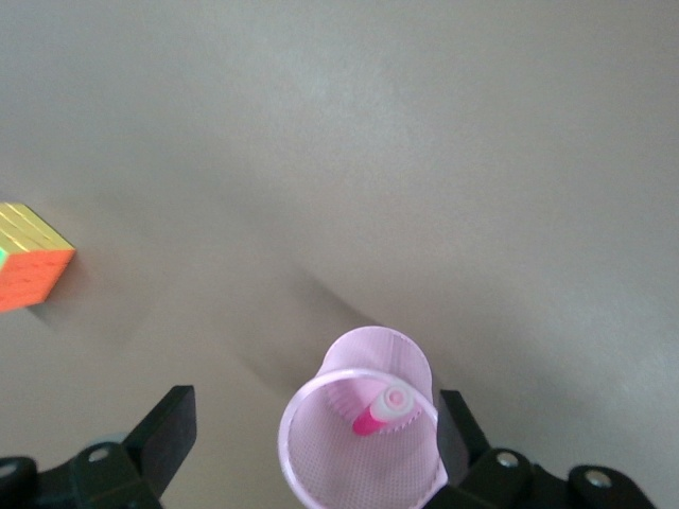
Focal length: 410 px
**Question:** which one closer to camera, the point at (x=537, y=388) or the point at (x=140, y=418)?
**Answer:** point at (x=537, y=388)

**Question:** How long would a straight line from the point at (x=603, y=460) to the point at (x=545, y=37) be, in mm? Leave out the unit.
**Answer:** 294

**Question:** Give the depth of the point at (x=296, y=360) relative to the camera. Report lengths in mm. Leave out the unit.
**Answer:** 317

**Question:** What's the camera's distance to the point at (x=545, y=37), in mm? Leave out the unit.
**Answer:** 266

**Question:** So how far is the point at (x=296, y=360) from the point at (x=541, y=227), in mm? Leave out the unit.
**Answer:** 201

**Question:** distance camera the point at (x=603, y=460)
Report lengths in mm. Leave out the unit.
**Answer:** 289

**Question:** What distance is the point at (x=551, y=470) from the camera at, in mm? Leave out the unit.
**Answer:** 296

